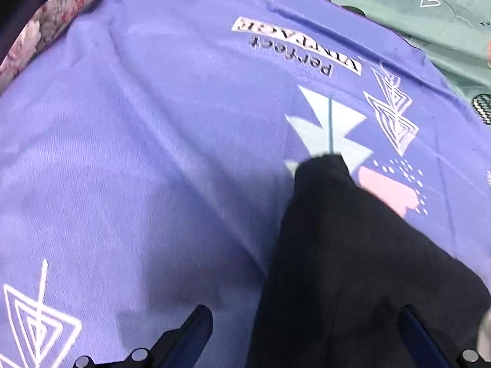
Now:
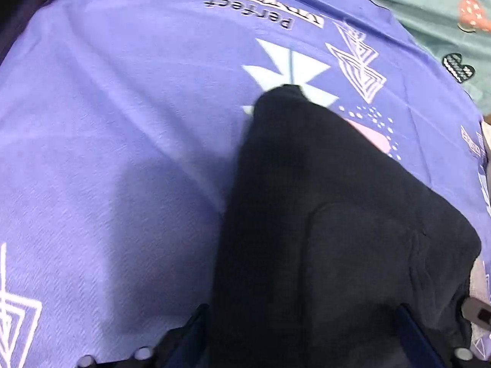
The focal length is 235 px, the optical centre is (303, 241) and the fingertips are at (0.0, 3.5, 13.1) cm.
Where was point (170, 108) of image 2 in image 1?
[217, 160]
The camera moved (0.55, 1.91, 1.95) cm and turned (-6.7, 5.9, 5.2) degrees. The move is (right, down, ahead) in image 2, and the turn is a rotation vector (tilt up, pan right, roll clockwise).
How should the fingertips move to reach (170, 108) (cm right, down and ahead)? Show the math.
Match in image 1: (217, 160)
Lens distortion: too large to triangulate
Depth by eye ~ 11.9 cm
Right of the camera ~ -8.9 cm
Down from the camera ~ -8.8 cm
Offset = (right, down, depth) - fingertips = (-8.9, -8.8, 11.9) - (0.0, 3.5, 13.1) = (-8.9, -12.3, -1.2) cm
Between the fingers? no
